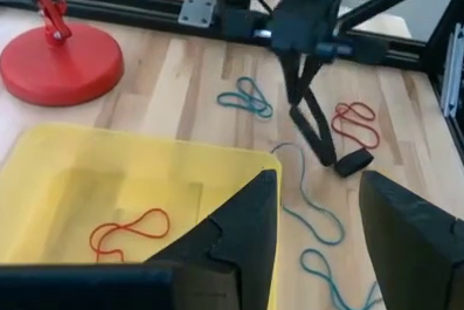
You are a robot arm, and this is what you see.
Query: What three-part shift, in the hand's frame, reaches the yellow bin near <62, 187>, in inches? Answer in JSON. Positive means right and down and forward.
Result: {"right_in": -9.9, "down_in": 5.9, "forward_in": 10.1}
